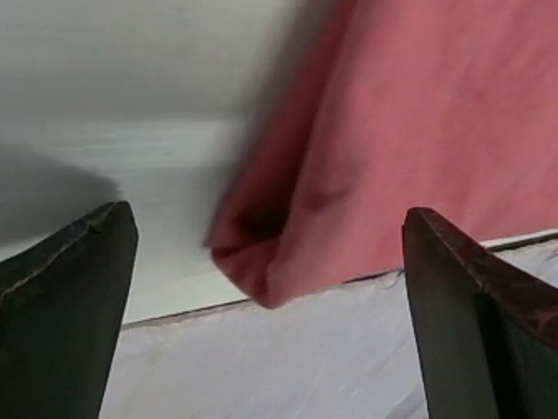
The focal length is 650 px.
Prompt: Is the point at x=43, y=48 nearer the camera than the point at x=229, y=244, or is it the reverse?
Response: The point at x=43, y=48

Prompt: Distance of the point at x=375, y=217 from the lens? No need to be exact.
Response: 19 centimeters

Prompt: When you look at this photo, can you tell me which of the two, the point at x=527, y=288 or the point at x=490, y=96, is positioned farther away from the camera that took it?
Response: The point at x=490, y=96

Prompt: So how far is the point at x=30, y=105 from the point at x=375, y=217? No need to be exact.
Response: 10 centimeters

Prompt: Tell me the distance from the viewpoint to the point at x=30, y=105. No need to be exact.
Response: 12 centimeters

